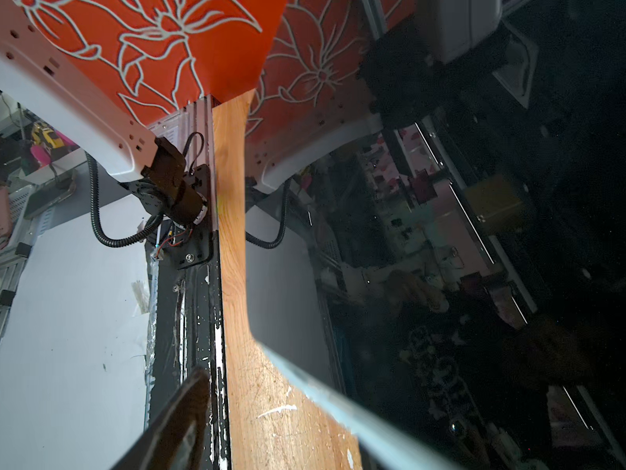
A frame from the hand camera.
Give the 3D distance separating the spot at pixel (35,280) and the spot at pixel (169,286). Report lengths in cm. ~37.5 cm
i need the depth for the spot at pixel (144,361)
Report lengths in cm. ~37.6 cm
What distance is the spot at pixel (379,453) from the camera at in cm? ~8.3 cm
